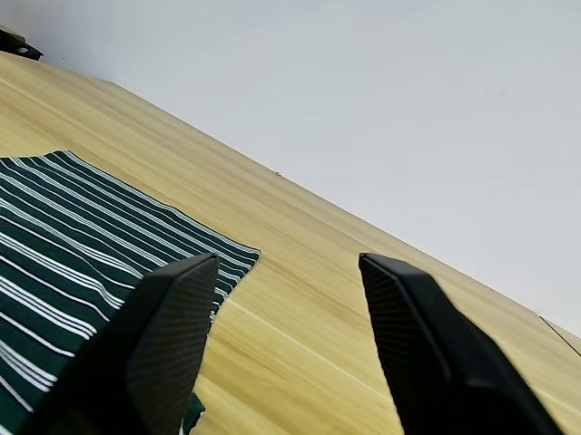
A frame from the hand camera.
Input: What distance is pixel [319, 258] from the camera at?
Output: approximately 0.423 metres
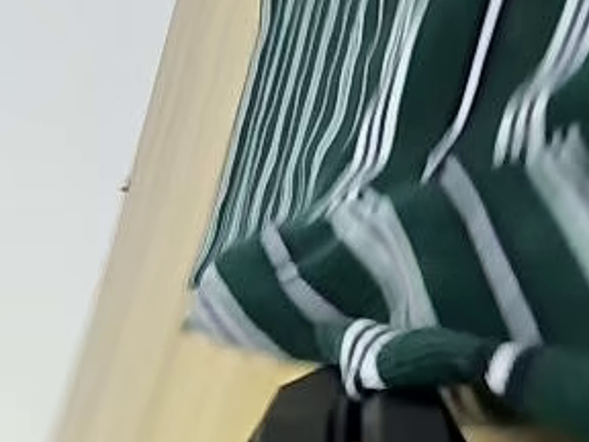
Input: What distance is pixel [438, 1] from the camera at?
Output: approximately 0.164 metres
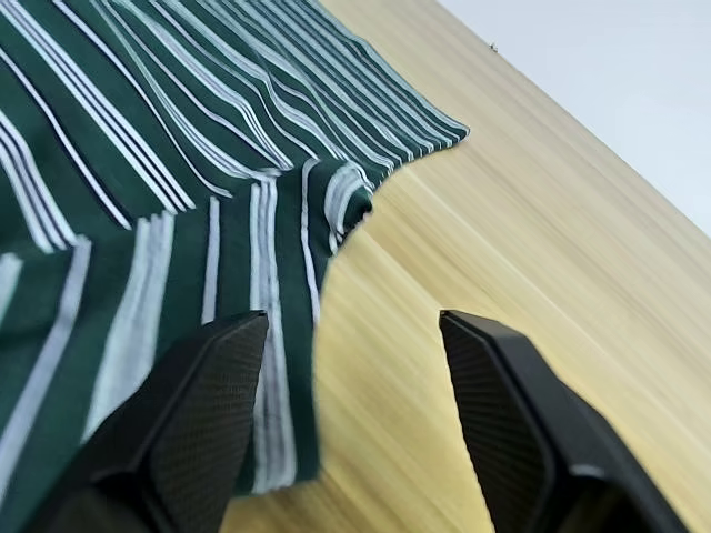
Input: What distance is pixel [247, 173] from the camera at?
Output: approximately 0.159 metres
